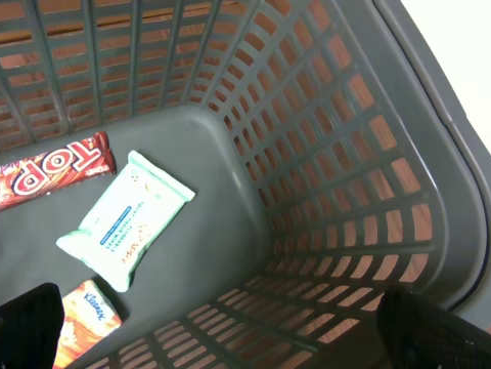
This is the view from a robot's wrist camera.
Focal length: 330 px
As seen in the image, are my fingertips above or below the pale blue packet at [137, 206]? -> below
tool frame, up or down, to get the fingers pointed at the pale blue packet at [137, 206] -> down
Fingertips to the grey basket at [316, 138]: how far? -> about 23.7 cm
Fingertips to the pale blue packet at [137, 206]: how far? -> about 27.6 cm
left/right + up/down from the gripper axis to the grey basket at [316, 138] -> 9.0 cm to the right, 2.3 cm down
